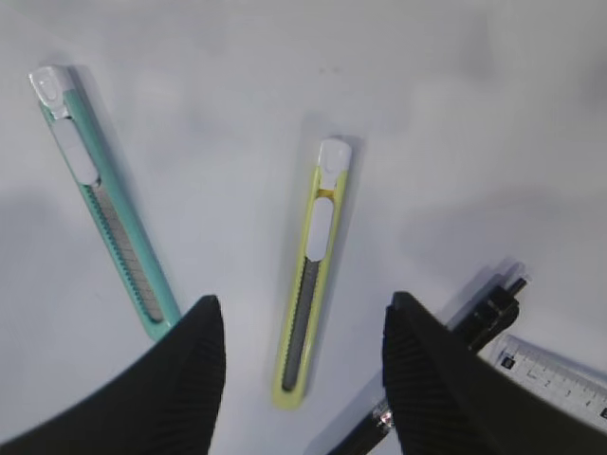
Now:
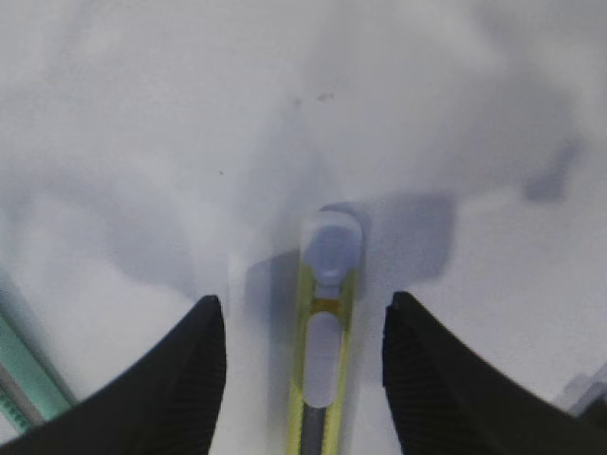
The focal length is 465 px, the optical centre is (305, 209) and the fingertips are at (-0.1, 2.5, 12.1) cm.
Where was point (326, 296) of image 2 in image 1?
[327, 188]
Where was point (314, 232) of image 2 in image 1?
[322, 147]
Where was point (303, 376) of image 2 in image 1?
[306, 239]
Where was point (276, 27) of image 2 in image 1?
out of view
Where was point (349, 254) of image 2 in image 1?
[343, 163]
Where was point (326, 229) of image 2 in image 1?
[330, 145]
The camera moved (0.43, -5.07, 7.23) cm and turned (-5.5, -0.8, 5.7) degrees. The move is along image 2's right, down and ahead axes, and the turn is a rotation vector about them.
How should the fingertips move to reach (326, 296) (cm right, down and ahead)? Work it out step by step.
Same point in image 1: (327, 188)
Lens distortion: small
Corrected for the turn = (327, 188) rotated by (5.5, 0.8, -5.7) degrees = (329, 141)
Parallax in y = 141 − 296 = -155 px
Pixels from centre = 141 − 209 = -68 px
Depth = (focal length × move down − pixels from centre × move ahead) / parallax = (465 × (-5.07) − (-68) × 7.23) / (-155) = (-2357.55 − (-491.64)) / (-155) = -1865.91 / (-155) = 12.0 cm
Right of the camera = (x − centre x) × depth / focal length = (326 − 305) × 12.0 / 465 = 0.5 cm
Down from the camera = (y − centre y) × depth / focal length = (296 − 209) × 12.0 / 465 = 2.2 cm
Offset = (right, down, depth) − fingertips = (0.5, 2.2, 12.0) − (-0.1, 2.5, 12.1) = (0.6, -0.3, -0.1) cm
If I closed now, would that point be between the fingertips? yes
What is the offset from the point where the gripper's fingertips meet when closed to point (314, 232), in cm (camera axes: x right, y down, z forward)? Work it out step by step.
Same point in image 1: (322, 147)
Lens distortion: small
Corrected for the turn = (322, 147) rotated by (5.5, 0.8, -5.7) degrees = (320, 99)
Parallax in y = 99 − 232 = -133 px
Pixels from centre = 99 − 209 = -110 px
Depth = (focal length × move down − pixels from centre × move ahead) / parallax = (465 × (-5.07) − (-110) × 7.23) / (-133) = (-2357.55 − (-795.3)) / (-133) = -1562.25 / (-133) = 11.7 cm
Right of the camera = (x − centre x) × depth / focal length = (314 − 305) × 11.7 / 465 = 0.2 cm
Down from the camera = (y − centre y) × depth / focal length = (232 − 209) × 11.7 / 465 = 0.6 cm
Offset = (right, down, depth) − fingertips = (0.2, 0.6, 11.7) − (-0.1, 2.5, 12.1) = (0.3, -1.9, -0.4) cm
If I closed now, would that point be between the fingertips? no
